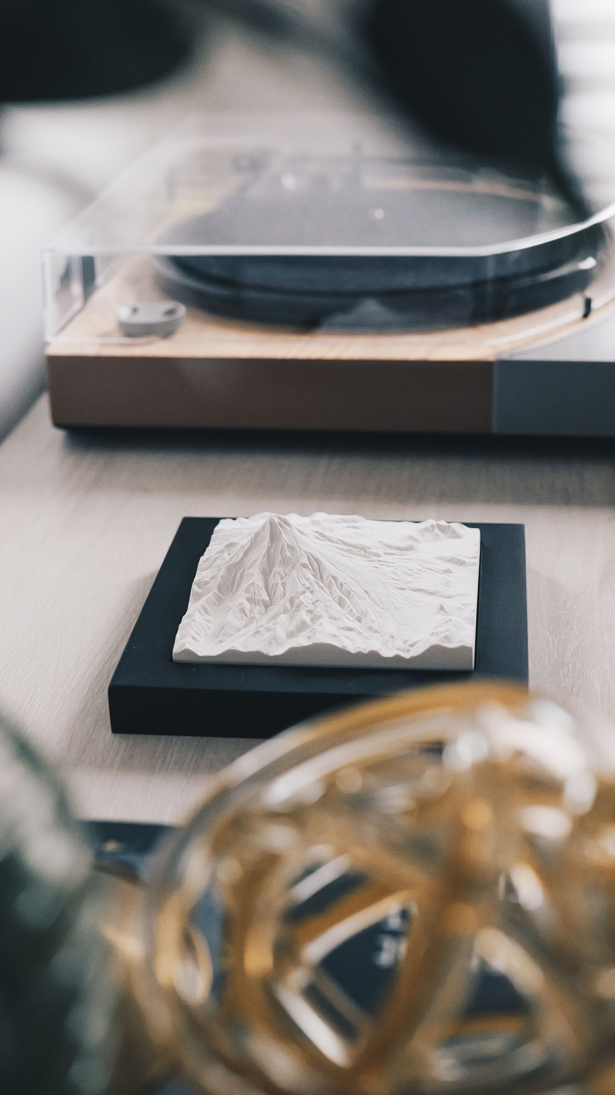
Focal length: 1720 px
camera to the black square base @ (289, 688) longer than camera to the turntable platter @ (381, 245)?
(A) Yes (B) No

(B) No

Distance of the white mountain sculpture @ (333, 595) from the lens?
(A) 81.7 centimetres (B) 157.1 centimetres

(A) 81.7 centimetres

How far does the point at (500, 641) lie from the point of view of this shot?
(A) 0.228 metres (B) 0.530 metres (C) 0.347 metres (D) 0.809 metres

(D) 0.809 metres

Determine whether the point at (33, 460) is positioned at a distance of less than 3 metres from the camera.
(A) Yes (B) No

(A) Yes

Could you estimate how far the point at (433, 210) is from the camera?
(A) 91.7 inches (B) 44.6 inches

(B) 44.6 inches

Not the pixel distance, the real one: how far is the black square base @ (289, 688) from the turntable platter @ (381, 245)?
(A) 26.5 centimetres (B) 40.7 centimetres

(B) 40.7 centimetres

